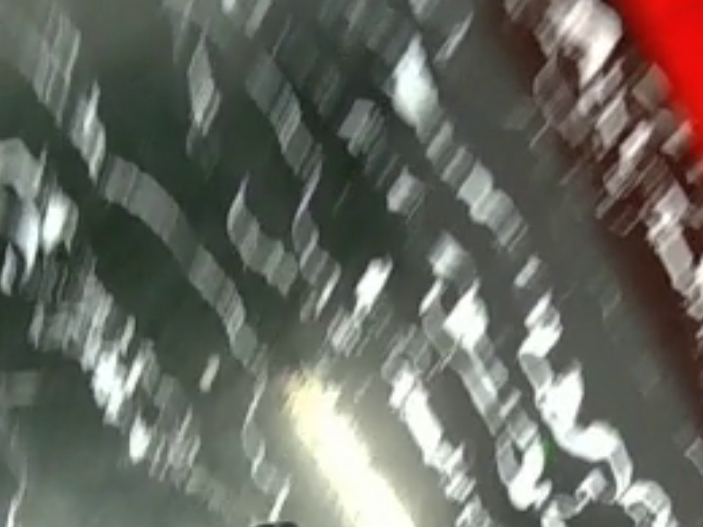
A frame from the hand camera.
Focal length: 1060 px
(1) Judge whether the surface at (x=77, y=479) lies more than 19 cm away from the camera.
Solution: yes
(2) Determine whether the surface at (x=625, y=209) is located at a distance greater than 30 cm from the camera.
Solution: yes
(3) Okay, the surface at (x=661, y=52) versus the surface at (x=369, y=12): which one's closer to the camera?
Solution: surface at (x=369, y=12)
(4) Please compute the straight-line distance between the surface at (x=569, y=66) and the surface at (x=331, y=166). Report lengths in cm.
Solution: 16.1
